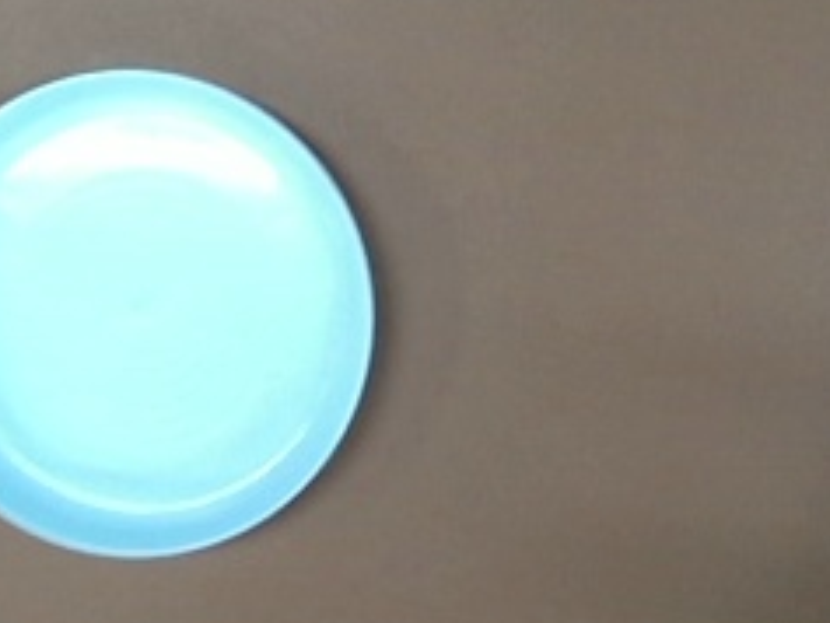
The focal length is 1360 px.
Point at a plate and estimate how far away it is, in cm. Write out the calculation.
Position in the image: (131, 278)
Endpoints: (133, 71), (133, 554)
Size in pixels = 554 - 71 = 483 px
Physical size ≈ 18.6 cm
Depth = focal length * physical size / size in pixels = 1360 * 18.6 / 483 = 52.4 cm
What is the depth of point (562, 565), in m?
0.532
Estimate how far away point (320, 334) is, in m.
0.521
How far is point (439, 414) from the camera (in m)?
0.530
